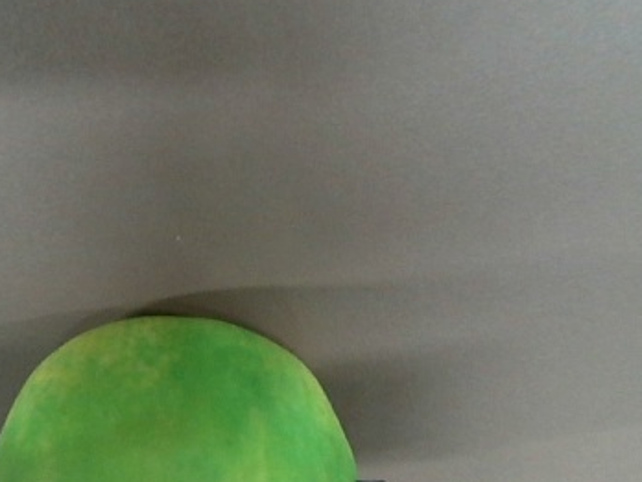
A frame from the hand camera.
far object the surface at (487,355) vs the surface at (565,108):
the surface at (487,355)
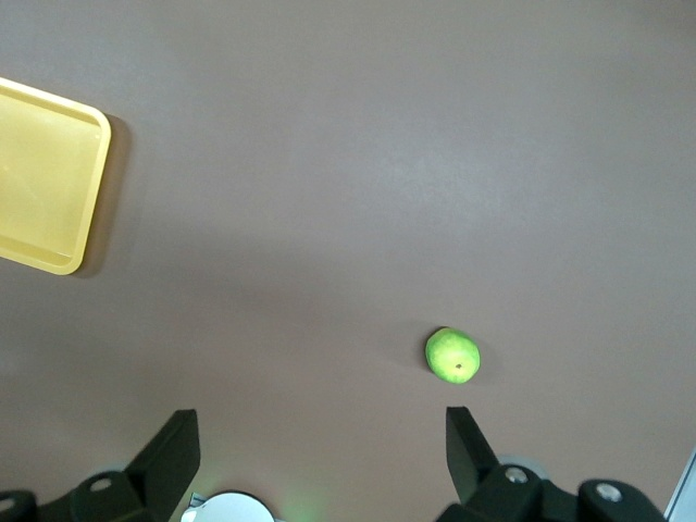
far object the apple at (454,355) vs the surface at (133,424):
the surface at (133,424)
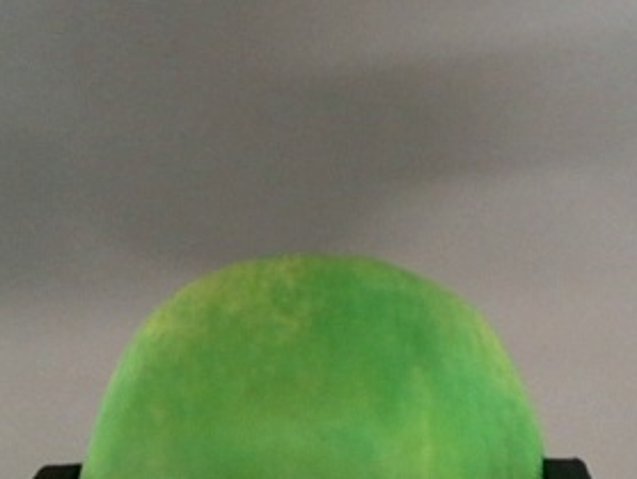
far object the surface at (438,136) vs the apple at (310,413):
the surface at (438,136)
